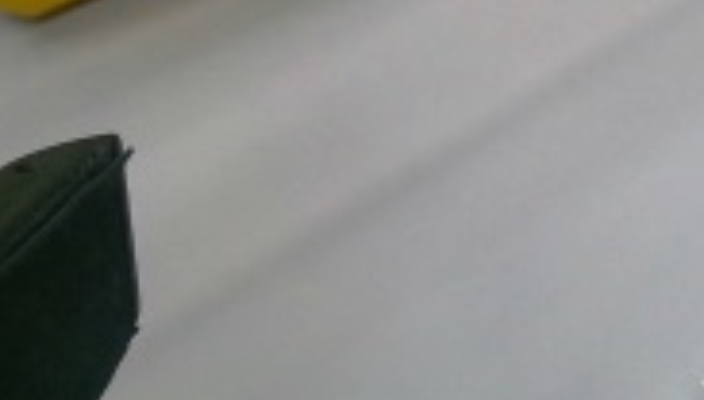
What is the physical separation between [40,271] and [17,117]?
189mm

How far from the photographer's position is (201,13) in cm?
27.0

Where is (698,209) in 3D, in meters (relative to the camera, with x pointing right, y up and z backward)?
(0.090, -0.003, -0.211)

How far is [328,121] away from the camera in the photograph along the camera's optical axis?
24.0cm

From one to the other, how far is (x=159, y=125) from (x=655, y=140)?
141 millimetres

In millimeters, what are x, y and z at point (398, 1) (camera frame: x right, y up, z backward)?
(15, 64, -266)

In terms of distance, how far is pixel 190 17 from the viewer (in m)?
0.27

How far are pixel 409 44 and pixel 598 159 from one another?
69 millimetres

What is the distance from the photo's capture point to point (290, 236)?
0.22m

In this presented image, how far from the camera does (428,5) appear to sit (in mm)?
263

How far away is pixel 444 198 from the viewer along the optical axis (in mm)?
221

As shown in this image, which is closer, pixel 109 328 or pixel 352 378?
pixel 109 328

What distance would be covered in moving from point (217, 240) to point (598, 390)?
10.1cm

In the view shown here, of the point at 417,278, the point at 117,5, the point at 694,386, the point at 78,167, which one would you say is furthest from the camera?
the point at 117,5

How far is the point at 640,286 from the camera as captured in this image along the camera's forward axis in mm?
201

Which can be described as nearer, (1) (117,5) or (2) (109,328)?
(2) (109,328)

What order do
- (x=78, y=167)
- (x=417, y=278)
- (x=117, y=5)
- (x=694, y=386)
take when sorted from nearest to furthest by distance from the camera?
(x=78, y=167) < (x=694, y=386) < (x=417, y=278) < (x=117, y=5)

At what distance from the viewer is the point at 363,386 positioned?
194 mm

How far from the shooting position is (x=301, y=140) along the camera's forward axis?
9.31 inches

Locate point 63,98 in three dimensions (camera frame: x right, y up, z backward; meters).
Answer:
(-0.085, 0.031, -0.254)

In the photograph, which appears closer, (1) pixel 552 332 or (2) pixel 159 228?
(1) pixel 552 332
